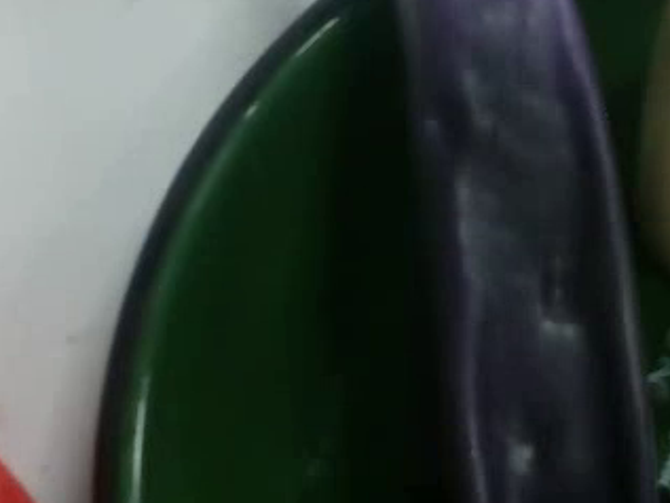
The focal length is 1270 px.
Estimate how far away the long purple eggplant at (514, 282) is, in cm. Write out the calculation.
Real span ≈ 2.5 cm
Edge pixels: (437, 291), (630, 271)
Span in pixels = √((630 - 437)² + (291 - 271)²) = 194 px
Distance from the camera = focal length × real span / span in pixels = 1270 × 2.5 / 194 = 16.4 cm
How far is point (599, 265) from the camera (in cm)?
16.1
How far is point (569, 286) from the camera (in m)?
0.160
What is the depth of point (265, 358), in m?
0.216
